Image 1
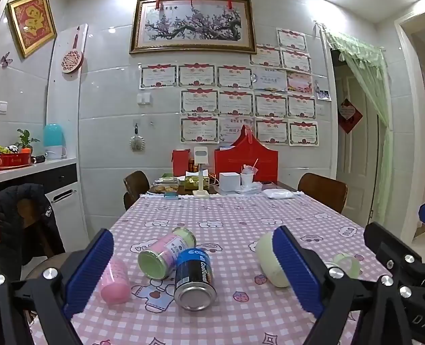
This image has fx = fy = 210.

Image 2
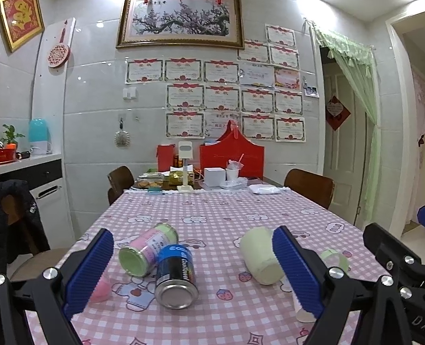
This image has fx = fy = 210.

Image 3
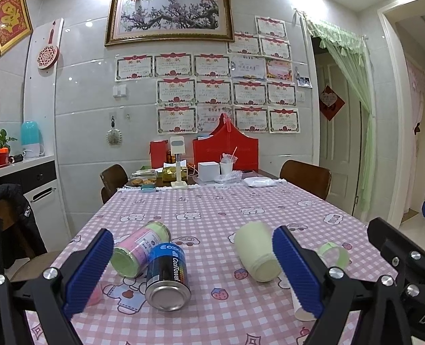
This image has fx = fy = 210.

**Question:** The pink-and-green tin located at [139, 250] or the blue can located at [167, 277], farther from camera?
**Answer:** The pink-and-green tin is the farther one.

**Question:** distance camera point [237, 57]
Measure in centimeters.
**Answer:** 139.7 centimetres.

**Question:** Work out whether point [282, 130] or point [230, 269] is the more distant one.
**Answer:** That would be point [282, 130].

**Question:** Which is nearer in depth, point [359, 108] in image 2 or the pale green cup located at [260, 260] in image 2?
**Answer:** Going with the pale green cup located at [260, 260] in image 2.

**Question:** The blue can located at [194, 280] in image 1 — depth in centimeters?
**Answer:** Looks like 28.0 centimetres.

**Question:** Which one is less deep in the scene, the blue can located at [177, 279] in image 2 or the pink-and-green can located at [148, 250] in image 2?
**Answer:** That's the blue can.

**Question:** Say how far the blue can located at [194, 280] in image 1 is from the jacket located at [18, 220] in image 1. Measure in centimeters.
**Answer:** Straight line: 90.0 centimetres.

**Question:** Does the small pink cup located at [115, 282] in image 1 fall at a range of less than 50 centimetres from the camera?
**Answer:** yes

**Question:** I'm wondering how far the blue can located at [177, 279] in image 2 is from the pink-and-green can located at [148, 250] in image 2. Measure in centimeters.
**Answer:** It comes to 10.8 centimetres.

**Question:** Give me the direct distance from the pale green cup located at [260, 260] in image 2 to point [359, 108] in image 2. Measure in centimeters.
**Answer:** Somewhere around 242.4 centimetres.

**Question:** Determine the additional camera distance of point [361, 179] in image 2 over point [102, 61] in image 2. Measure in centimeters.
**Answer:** It's 71.2 centimetres deeper.

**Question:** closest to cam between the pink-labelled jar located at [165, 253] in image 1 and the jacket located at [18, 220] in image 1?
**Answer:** The pink-labelled jar is closer.

